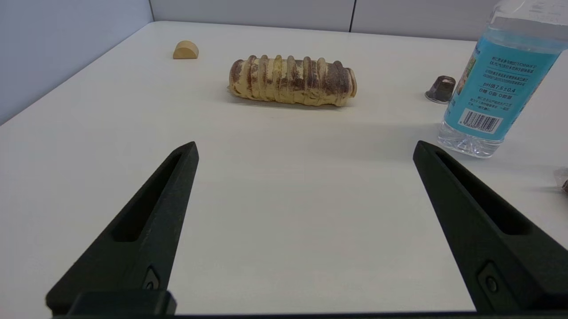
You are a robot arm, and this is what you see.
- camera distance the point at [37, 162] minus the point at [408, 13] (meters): -0.301
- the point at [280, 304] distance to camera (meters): 0.172
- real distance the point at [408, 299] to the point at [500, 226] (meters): 0.119
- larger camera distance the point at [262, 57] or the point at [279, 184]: point at [262, 57]
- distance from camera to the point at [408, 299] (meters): 0.177
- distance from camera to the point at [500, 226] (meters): 0.081
